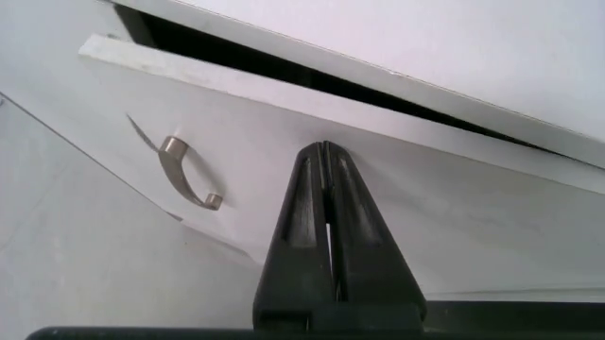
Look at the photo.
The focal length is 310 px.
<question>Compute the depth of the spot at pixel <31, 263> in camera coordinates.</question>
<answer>I'd estimate 853mm.</answer>
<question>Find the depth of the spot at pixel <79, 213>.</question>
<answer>About 896mm from the camera.</answer>
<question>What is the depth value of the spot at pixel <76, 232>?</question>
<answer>Close to 878mm.</answer>
